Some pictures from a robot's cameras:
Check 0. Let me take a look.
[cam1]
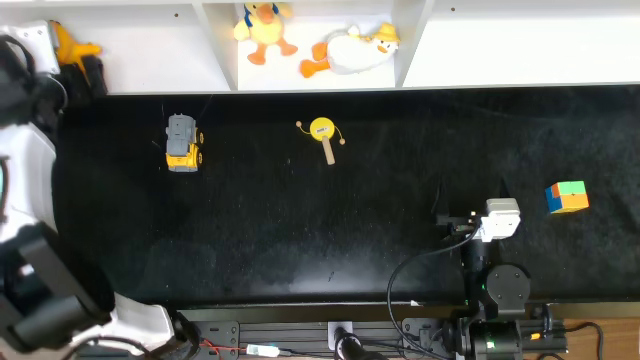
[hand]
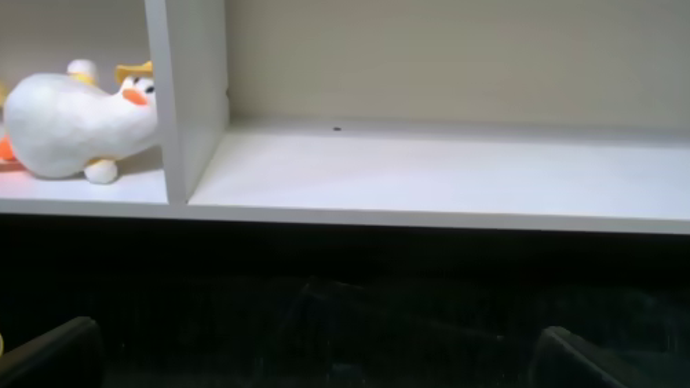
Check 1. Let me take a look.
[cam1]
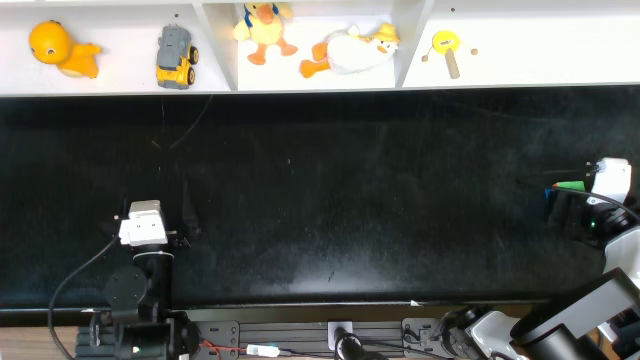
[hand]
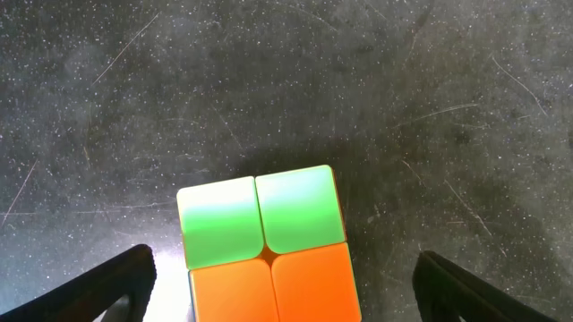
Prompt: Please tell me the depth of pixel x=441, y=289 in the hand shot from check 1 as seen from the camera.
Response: 80 millimetres

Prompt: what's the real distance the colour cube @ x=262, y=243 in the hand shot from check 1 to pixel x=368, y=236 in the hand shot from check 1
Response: 71 millimetres

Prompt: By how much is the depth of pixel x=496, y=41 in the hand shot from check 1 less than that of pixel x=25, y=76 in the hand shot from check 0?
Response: 289 millimetres

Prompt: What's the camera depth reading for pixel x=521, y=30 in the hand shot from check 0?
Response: 464 millimetres

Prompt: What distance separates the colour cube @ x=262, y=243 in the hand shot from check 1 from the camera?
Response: 92 millimetres

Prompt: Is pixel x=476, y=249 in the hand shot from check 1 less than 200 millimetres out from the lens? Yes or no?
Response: yes

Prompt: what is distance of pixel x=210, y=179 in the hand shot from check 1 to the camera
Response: 145 millimetres

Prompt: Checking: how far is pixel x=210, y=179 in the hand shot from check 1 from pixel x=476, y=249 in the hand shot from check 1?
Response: 136 millimetres

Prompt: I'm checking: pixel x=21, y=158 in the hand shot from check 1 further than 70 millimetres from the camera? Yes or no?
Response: yes

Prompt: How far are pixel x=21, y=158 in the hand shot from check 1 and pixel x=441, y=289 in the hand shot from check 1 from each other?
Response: 188 millimetres

